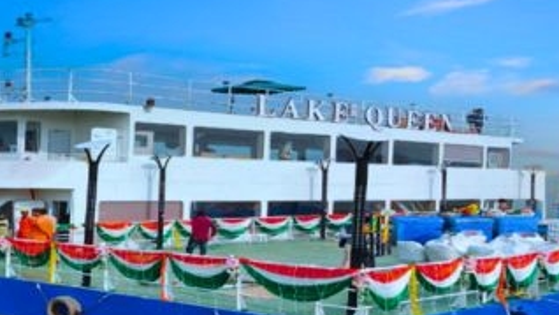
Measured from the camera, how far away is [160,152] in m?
20.8

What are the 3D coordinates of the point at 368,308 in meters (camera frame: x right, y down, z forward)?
(1.04, 1.79, 9.61)

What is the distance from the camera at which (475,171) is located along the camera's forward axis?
30.2 metres

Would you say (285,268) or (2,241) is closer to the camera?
(285,268)

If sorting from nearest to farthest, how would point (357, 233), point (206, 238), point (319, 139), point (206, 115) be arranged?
point (357, 233) → point (206, 238) → point (206, 115) → point (319, 139)

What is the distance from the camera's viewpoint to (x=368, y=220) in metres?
16.7

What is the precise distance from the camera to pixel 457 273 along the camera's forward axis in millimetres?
10986

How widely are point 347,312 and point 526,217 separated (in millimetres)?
10574

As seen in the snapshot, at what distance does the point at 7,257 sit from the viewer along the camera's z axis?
1321 centimetres

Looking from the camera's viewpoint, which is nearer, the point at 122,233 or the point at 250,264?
the point at 250,264

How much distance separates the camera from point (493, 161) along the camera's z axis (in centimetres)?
3310

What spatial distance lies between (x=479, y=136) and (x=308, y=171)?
9924 millimetres

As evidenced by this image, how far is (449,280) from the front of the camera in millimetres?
10805

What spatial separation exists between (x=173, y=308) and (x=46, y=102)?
8.96 m

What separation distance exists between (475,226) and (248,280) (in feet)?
25.9

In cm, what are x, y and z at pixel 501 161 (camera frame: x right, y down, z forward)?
(901, 15, 3340)

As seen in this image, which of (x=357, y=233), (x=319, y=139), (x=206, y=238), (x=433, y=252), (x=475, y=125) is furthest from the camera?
(x=475, y=125)

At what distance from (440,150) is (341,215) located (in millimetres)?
7775

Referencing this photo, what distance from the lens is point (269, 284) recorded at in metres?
10.6

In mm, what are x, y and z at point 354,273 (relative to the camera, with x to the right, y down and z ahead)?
(891, 1393, 9755)

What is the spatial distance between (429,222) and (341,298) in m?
7.23

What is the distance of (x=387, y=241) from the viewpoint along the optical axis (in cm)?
1792

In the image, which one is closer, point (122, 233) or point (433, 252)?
point (433, 252)
